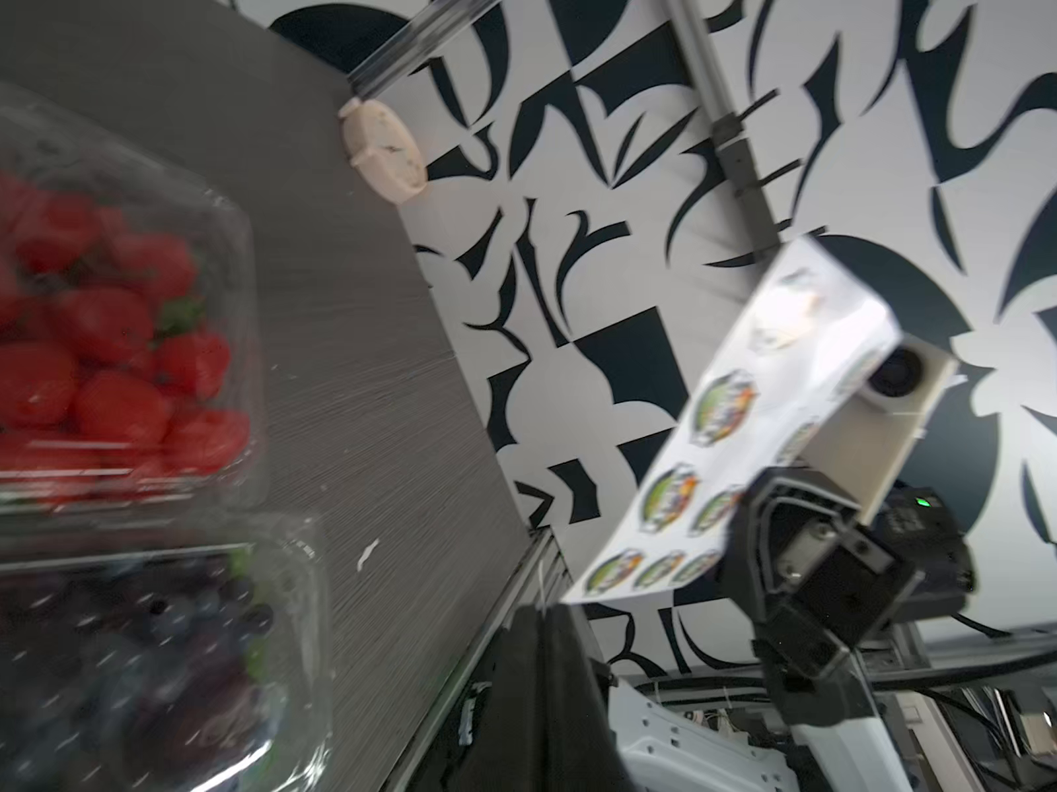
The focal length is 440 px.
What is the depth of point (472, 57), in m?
0.65
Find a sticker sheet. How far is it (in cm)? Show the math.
Location: (816, 331)
Edge pixels: (651, 592), (851, 276)
Size in the image = sqrt((851 - 651)^2 + (592 - 276)^2) = 374 px
Actual size: about 11.3 cm
Depth = focal length * actual size / size in the image = 440 * 11.3 / 374 = 13.3 cm
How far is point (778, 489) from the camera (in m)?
0.16
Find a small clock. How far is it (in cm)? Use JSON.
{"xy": [384, 152], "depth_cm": 60.9}
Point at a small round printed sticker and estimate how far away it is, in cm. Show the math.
Location: (670, 562)
Edge pixels: (633, 587), (684, 553)
Size in the image = sqrt((684 - 633)^2 + (587 - 553)^2) = 61 px
Actual size: about 2.1 cm
Depth = focal length * actual size / size in the image = 440 * 2.1 / 61 = 15.1 cm
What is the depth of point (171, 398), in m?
0.26
